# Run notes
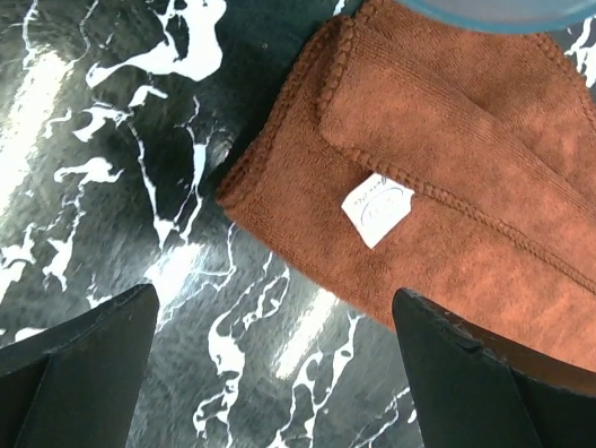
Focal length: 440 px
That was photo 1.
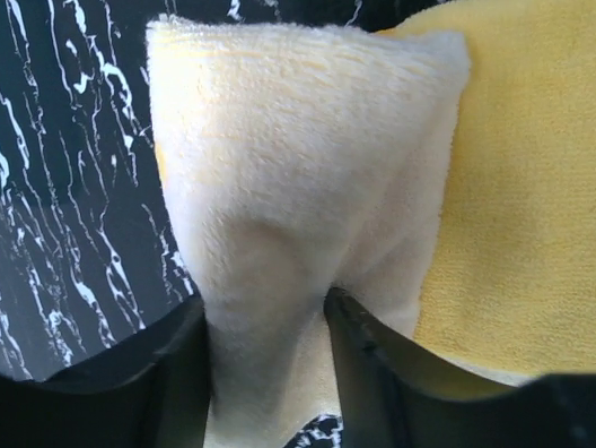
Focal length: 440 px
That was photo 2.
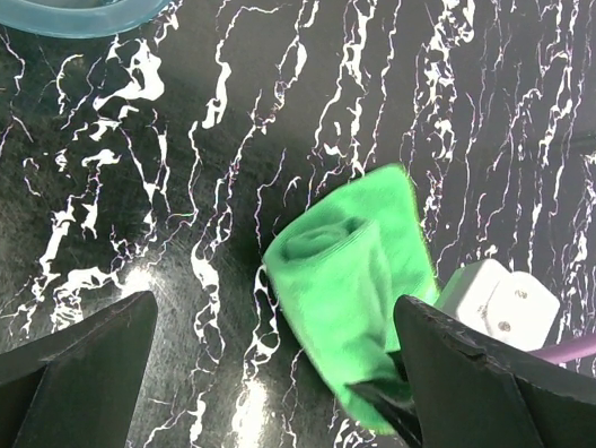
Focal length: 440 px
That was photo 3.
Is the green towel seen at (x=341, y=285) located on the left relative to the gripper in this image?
No.

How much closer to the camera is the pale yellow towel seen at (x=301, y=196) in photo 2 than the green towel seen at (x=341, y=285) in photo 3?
7.5 inches.

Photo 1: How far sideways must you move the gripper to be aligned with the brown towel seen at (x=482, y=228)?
Right: 4.0 inches.

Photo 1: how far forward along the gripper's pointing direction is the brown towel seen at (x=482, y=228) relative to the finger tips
About 2.6 inches.

